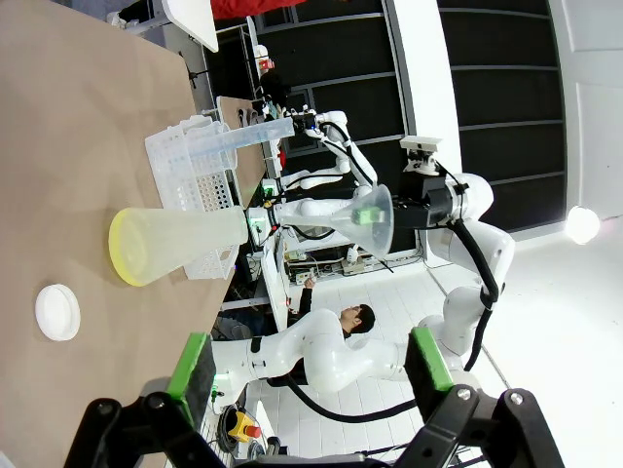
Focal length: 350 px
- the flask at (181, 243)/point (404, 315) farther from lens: Point (404, 315)
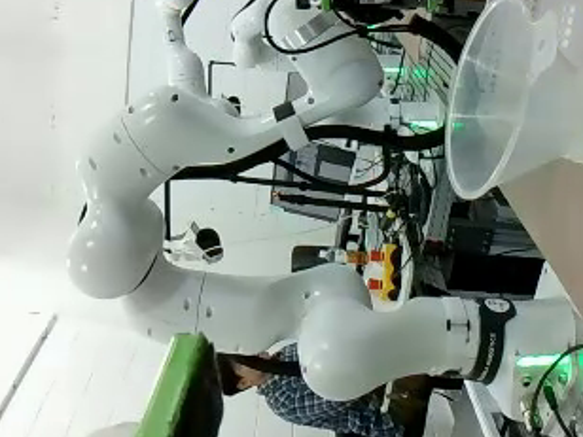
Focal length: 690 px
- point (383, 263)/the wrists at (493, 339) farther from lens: Point (383, 263)
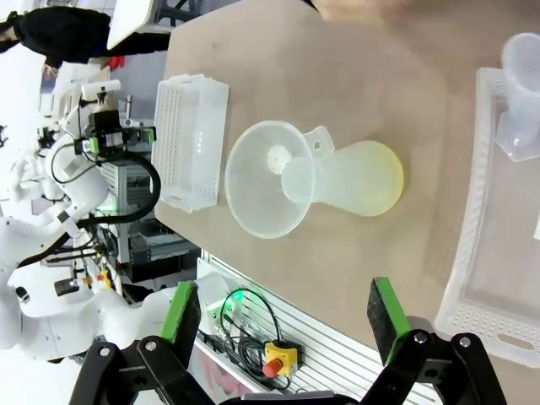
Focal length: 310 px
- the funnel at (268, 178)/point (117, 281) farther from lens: Point (117, 281)
